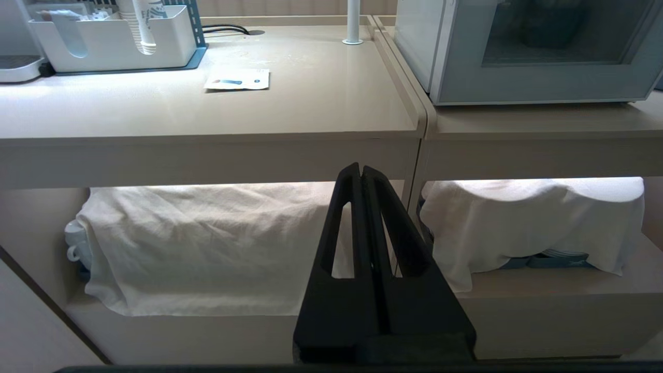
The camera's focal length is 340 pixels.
How much extra distance from the camera does the spot at (282, 66) have compared with the counter at (207, 114)? In mm, please. No need to be exact. Return JSON.
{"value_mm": 186}
From where the camera stands, is the spot at (572, 121) or the spot at (240, 285) closer? Return JSON.
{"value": "spot at (572, 121)"}
Which one is more in the foreground, the spot at (19, 117) or the spot at (250, 345)? Return JSON.
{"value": "spot at (19, 117)"}
From the viewpoint of this shot, is the spot at (174, 358) under 2000 mm away? Return JSON.
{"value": true}
Depth to the spot at (252, 147), please. In mm, please. No need to be exact. Return JSON.
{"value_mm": 539}
